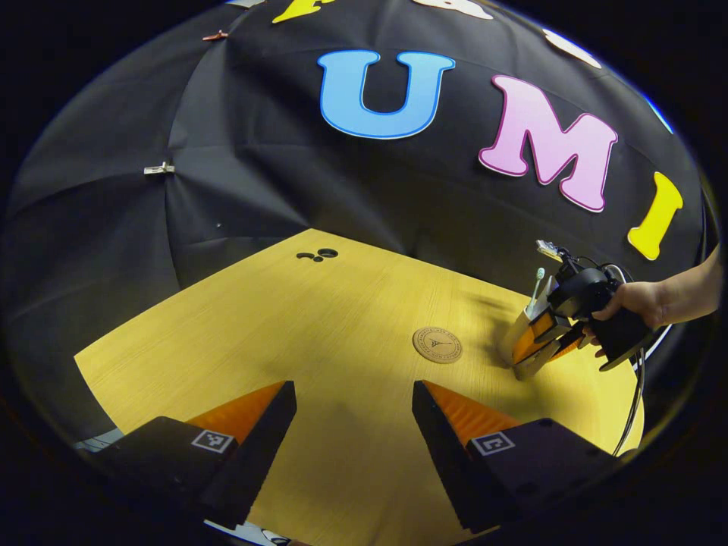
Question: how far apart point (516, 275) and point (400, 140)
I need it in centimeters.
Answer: 49.2 cm

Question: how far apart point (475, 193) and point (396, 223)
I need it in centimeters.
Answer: 22.4 cm

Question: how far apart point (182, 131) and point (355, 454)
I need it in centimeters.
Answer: 92.0 cm

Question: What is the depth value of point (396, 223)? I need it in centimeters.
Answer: 62.6 cm

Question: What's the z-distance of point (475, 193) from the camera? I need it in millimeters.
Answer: 501 mm

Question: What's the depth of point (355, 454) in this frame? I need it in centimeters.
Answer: 18.6 cm

